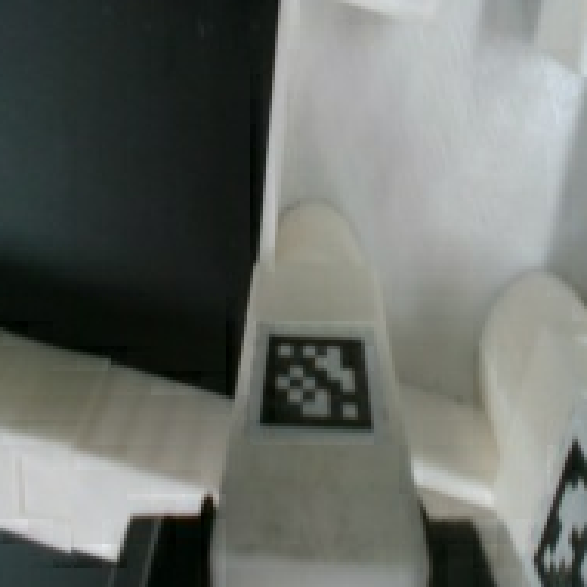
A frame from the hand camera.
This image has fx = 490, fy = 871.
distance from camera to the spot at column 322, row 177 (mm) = 145
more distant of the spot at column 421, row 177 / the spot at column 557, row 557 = spot at column 421, row 177
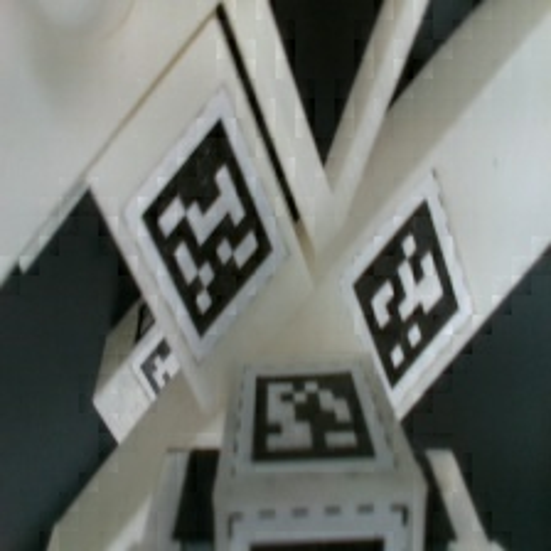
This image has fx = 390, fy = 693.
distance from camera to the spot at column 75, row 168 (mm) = 75
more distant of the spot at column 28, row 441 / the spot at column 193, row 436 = spot at column 28, row 441
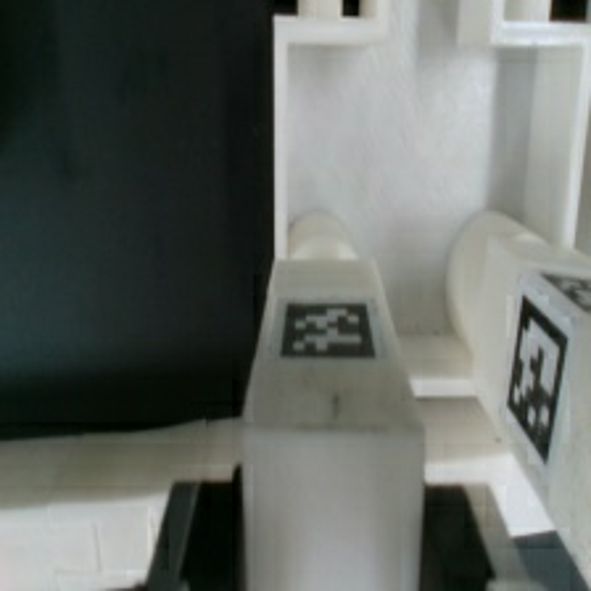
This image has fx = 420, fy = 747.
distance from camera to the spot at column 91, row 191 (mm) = 156
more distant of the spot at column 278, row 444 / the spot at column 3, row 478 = spot at column 3, row 478
